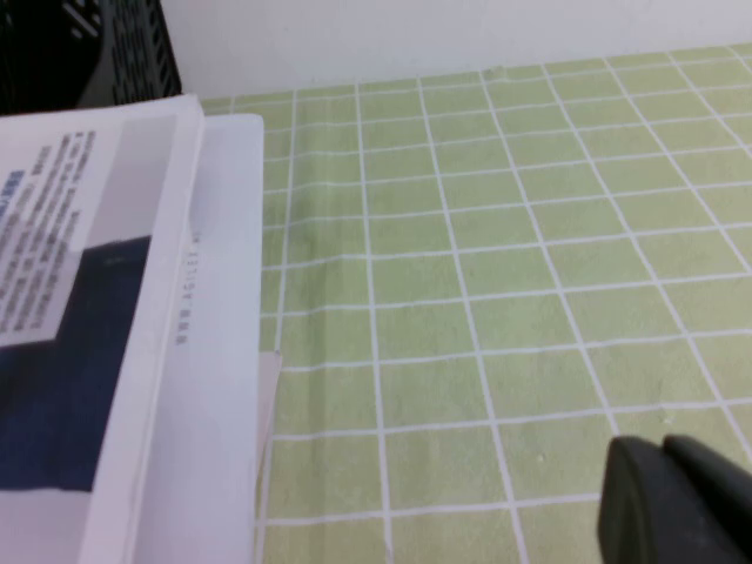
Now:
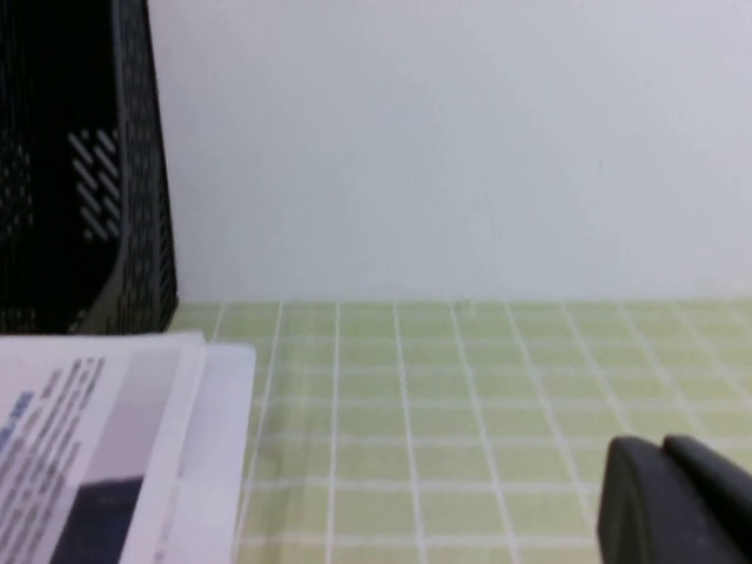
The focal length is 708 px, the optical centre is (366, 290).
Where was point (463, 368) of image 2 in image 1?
[498, 136]
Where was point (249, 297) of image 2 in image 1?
[260, 89]
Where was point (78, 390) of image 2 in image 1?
[70, 164]
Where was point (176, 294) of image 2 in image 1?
[181, 91]
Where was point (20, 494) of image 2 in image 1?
[21, 264]
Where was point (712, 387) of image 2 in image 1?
out of view
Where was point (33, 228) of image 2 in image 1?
[16, 30]
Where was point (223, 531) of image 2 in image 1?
[248, 290]
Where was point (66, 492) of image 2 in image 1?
[69, 258]
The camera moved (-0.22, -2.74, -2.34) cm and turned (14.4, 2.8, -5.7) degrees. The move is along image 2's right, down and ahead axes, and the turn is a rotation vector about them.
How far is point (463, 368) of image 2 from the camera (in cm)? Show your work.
Same point in image 1: (498, 136)
Lens distortion: small
Without the rotation = (498, 136) rotated by (-14.4, -2.8, 5.7) degrees = (466, 328)
Disparity in y = 328 - 368 = -40 px
Pixels from centre = 328 - 290 = 38 px
Depth = (focal length × move down - pixels from centre × move ahead) / disparity = (708 × (-2.74) - 38 × (-2.34)) / (-40) = (-1939.92 - (-88.92)) / (-40) = -1851 / (-40) = 46.3 cm
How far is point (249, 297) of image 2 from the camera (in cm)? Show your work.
Same point in image 1: (260, 89)
Lens distortion: small
Without the rotation = (260, 89) rotated by (-14.4, -2.8, 5.7) degrees = (240, 260)
Disparity in y = 260 - 297 = -37 px
Pixels from centre = 260 - 290 = -30 px
Depth = (focal length × move down - pixels from centre × move ahead) / disparity = (708 × (-2.74) - (-30) × (-2.34)) / (-37) = (-1939.92 - 70.2) / (-37) = -2010.12 / (-37) = 54.3 cm
